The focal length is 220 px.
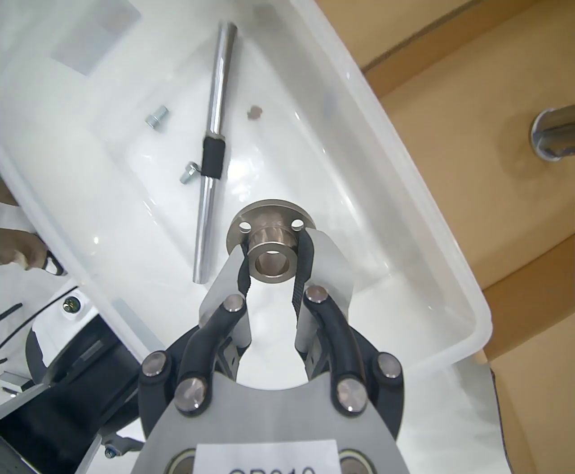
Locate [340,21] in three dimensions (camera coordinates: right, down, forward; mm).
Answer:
(49, -178, 166)

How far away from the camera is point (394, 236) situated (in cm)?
19.7

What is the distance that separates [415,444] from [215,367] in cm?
34.3

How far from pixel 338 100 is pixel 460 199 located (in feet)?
0.501

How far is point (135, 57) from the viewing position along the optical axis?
19.1 cm

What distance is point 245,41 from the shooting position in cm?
18.0

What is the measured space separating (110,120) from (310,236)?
24.0cm

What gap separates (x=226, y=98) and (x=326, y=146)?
102 mm

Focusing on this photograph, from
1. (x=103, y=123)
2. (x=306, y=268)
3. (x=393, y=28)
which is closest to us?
(x=306, y=268)

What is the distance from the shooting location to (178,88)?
195 mm

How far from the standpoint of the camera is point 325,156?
0.636 feet

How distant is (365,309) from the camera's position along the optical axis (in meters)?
0.223

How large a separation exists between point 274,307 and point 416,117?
235 mm

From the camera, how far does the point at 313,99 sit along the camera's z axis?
0.182m

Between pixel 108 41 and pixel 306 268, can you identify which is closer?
pixel 306 268

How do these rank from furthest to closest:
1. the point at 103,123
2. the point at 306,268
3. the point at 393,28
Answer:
the point at 103,123 → the point at 393,28 → the point at 306,268

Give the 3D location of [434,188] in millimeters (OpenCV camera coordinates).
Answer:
(147, -45, 202)

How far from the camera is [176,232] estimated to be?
22.5cm

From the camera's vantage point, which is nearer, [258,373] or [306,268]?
[306,268]

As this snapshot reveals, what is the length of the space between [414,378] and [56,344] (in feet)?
2.767

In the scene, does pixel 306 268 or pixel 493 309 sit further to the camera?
pixel 493 309

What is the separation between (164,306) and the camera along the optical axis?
0.787 ft

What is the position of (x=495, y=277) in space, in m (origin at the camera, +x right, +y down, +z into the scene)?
(0.215, 0.042, 0.204)
